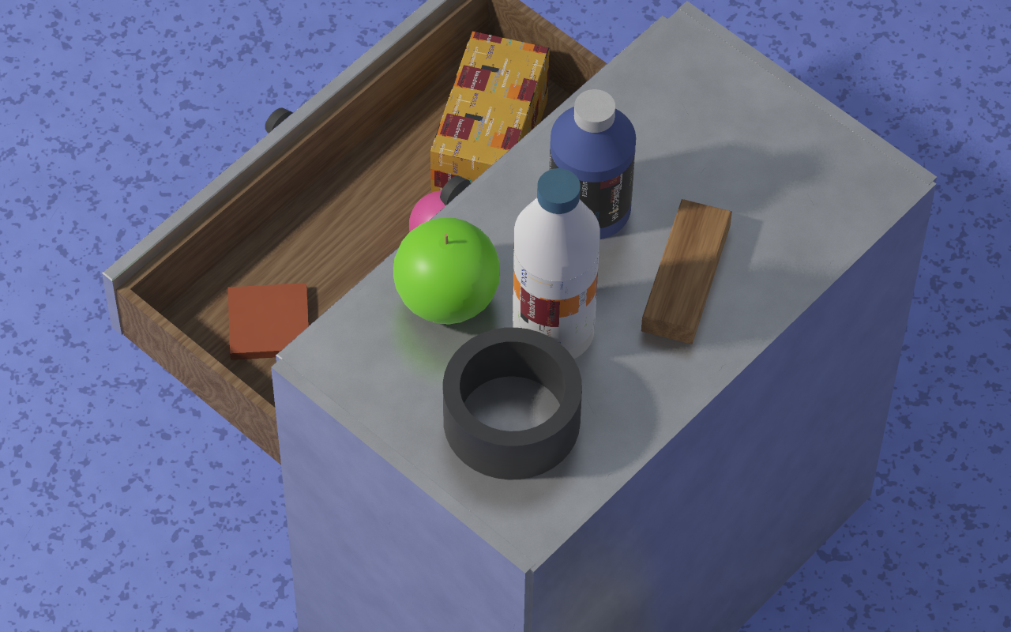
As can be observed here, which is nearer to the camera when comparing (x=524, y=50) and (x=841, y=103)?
(x=524, y=50)

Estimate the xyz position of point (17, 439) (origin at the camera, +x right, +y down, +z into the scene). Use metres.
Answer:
(-0.442, 0.112, 2.862)

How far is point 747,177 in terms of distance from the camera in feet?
7.984

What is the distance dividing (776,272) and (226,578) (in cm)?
65.9

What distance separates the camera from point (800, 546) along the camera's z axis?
2755mm

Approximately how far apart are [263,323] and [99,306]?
41.6cm

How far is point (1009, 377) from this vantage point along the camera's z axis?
9.534ft

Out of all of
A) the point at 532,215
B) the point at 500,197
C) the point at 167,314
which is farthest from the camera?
the point at 167,314

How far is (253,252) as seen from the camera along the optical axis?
8.586 feet

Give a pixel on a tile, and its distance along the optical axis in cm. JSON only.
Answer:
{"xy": [265, 318], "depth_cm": 256.9}

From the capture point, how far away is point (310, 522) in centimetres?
249.3

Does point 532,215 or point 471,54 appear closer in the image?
point 532,215

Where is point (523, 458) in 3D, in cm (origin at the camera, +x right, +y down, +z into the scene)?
(1.3, 10.2, 226.1)

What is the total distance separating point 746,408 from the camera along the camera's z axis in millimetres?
2401

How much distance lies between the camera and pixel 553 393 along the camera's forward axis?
2324mm

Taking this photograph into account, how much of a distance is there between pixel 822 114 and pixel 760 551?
1.344ft

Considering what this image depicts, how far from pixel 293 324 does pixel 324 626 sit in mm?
262

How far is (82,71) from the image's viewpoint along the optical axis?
309.0 centimetres
